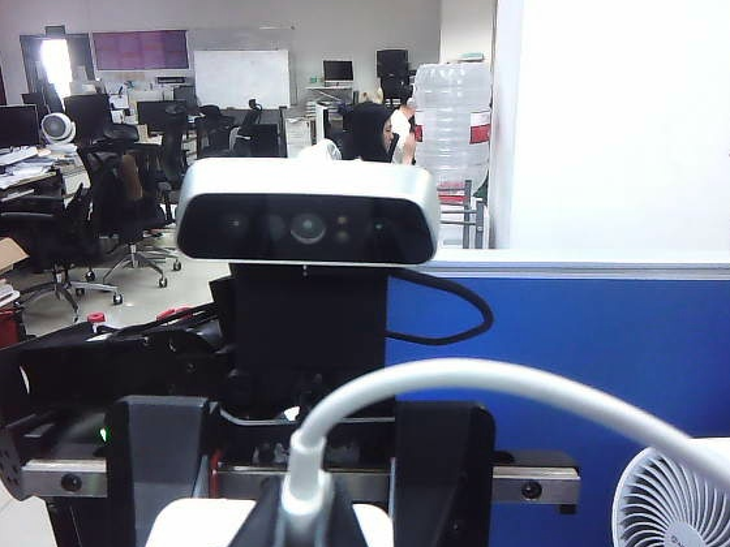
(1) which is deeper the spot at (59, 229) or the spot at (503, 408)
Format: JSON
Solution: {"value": "spot at (59, 229)"}
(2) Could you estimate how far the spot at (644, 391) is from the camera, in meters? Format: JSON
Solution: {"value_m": 0.63}
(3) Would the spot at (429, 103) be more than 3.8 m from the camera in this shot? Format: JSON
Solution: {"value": false}
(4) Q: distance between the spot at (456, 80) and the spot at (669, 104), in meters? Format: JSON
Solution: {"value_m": 0.77}
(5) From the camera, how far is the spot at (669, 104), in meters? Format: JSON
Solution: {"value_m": 1.51}
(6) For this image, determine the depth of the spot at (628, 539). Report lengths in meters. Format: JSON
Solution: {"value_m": 0.61}
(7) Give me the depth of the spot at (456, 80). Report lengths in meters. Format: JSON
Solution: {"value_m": 2.07}
